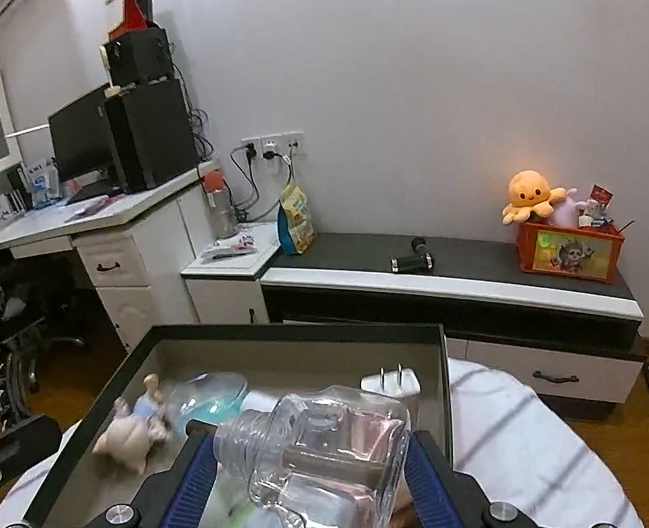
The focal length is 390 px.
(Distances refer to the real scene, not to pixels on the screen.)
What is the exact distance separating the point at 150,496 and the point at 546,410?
307 mm

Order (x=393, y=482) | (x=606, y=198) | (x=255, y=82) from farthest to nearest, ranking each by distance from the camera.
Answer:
1. (x=255, y=82)
2. (x=606, y=198)
3. (x=393, y=482)

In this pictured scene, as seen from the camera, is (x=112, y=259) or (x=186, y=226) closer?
(x=112, y=259)

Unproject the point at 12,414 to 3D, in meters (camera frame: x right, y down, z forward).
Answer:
(-0.149, 0.062, 0.128)

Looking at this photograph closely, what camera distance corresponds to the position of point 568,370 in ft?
3.12

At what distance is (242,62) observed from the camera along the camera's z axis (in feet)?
4.07

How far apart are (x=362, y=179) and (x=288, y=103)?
376 millimetres

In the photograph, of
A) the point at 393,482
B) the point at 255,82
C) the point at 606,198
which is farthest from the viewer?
the point at 255,82

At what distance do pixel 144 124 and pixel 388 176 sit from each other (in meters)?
0.84

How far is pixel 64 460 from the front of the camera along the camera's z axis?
0.709ft

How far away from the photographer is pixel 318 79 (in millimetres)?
1208

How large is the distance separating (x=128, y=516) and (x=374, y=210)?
134.9 centimetres

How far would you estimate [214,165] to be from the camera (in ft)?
4.68

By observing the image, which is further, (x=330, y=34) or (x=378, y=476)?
(x=330, y=34)

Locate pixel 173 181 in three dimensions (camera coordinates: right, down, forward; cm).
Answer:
(-50.7, -29.9, 123.5)

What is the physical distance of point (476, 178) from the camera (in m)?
1.20

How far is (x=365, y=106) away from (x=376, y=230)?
45.4 cm

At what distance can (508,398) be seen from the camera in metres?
0.28

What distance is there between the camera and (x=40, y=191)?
1.79 m

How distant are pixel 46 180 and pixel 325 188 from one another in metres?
1.63

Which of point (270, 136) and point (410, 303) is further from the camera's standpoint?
point (270, 136)

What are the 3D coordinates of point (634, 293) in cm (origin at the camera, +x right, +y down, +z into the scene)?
(118.5, 3.8, 112.5)

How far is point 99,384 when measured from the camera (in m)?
1.45
